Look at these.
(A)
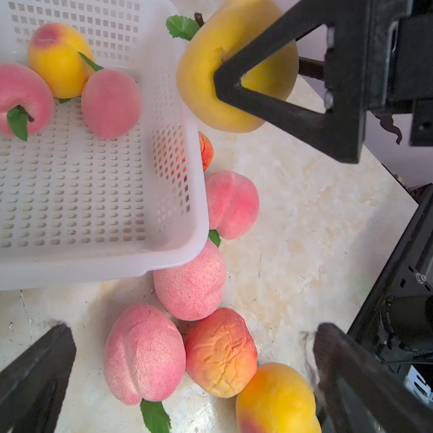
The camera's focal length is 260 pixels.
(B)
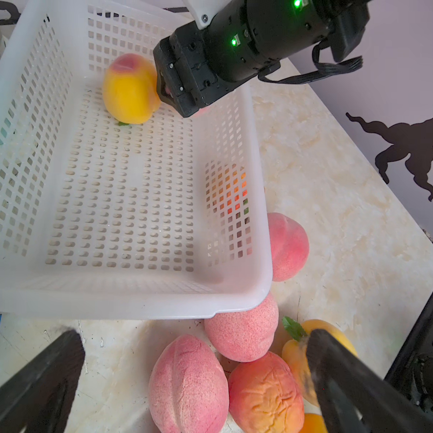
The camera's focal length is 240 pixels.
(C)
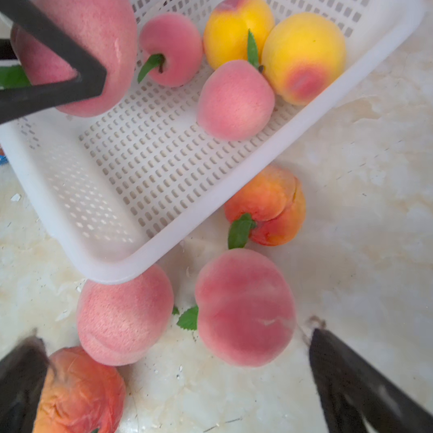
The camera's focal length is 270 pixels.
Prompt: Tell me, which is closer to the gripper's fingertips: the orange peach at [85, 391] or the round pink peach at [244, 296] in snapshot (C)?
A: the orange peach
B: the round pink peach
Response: B

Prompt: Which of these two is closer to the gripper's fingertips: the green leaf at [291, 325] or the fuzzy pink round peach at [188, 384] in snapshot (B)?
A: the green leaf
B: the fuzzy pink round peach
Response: B

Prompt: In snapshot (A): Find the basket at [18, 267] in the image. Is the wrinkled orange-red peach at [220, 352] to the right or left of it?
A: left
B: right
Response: B

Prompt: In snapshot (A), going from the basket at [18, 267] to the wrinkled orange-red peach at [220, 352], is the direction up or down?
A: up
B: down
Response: B

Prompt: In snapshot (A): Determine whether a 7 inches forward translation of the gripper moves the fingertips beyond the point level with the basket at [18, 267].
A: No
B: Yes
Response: B

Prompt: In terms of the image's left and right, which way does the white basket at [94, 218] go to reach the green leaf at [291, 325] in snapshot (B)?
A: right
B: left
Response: A

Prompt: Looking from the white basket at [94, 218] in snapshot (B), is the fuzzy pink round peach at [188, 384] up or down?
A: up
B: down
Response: B

